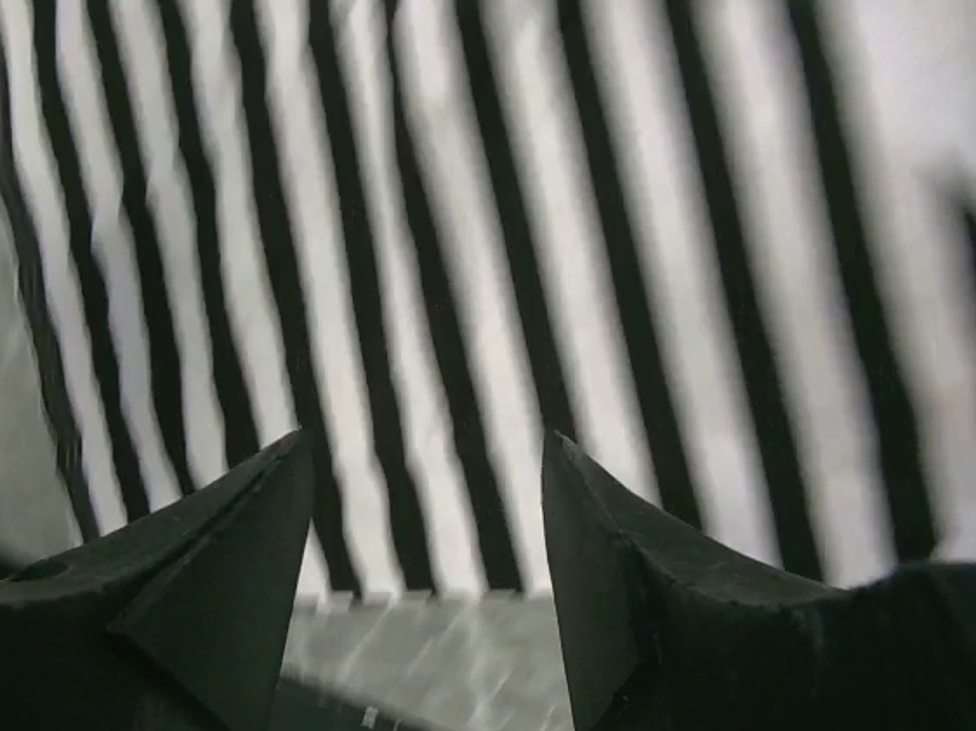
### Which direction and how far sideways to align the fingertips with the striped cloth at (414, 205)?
Roughly 1.1 centimetres to the left.

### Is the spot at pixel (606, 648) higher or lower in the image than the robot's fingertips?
In the image, the spot at pixel (606, 648) appears lower than the robot's fingertips.

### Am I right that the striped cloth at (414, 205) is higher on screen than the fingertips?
Yes.

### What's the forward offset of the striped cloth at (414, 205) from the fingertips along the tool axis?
Around 15.4 centimetres forward.

